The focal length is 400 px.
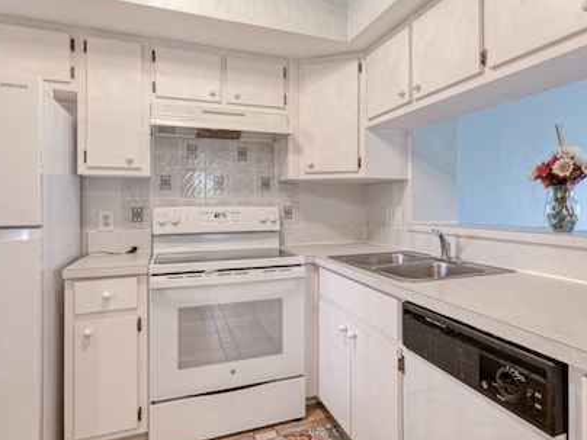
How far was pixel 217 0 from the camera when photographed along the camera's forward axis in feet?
6.74

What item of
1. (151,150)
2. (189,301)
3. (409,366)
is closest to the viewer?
(409,366)

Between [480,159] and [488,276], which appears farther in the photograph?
[480,159]

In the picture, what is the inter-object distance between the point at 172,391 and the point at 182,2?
6.22 ft

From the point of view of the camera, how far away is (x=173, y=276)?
2.05 m

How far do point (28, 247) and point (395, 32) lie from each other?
1.95 m

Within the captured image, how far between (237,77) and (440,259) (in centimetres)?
162

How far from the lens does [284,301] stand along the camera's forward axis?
86.7 inches

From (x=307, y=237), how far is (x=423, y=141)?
1049mm

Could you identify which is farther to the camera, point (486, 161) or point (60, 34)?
point (486, 161)

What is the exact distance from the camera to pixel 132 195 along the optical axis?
2.60 metres

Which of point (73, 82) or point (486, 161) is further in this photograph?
point (486, 161)

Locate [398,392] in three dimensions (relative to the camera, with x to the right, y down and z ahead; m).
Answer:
(0.40, 0.64, 1.45)

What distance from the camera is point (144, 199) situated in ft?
8.57

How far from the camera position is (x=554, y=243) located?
1376mm

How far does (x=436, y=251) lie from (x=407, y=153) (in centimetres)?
69

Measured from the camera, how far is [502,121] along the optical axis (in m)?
2.71

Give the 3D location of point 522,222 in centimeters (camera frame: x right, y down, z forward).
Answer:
(178, 2, 285)

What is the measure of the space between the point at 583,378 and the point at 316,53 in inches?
88.2

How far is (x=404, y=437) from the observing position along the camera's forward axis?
1.42 meters

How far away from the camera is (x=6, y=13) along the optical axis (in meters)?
2.16

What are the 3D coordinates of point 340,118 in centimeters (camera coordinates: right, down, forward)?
(31, -64, 245)

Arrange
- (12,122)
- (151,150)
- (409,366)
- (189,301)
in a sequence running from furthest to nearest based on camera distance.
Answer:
(151,150) → (189,301) → (12,122) → (409,366)
